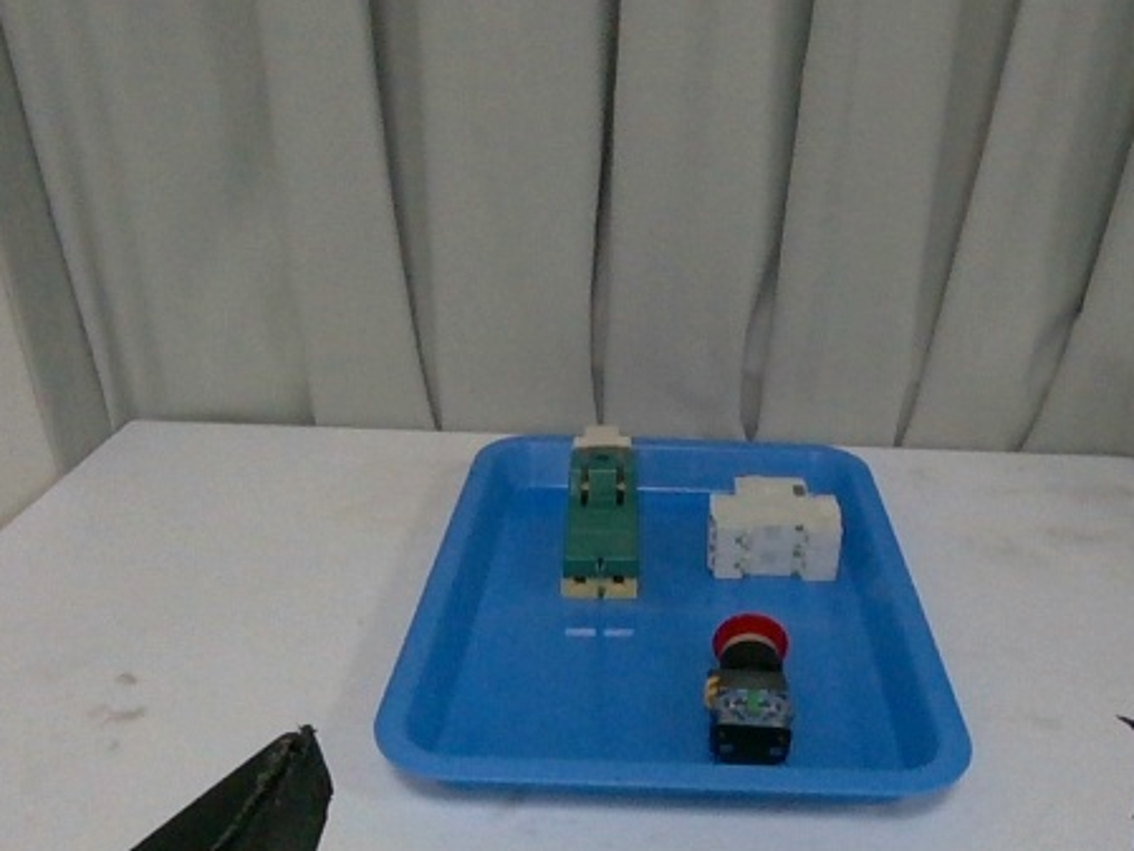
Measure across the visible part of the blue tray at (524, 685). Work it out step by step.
True size ≈ 25.8 cm
Edge pixels: (419, 608), (929, 627)
Size in pixels = √((929 − 419)² + (627 − 608)²) = 510 px
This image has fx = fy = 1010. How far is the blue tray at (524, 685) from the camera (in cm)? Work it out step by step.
Distance = focal length × true size ÷ size in pixels = 1010 × 25.8 ÷ 510 = 51.1 cm
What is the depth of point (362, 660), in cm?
52.8
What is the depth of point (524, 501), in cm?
67.5
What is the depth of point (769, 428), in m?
0.731
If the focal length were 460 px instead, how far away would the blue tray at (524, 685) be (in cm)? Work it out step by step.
Distance = focal length × true size ÷ size in pixels = 460 × 25.8 ÷ 510 = 23.3 cm
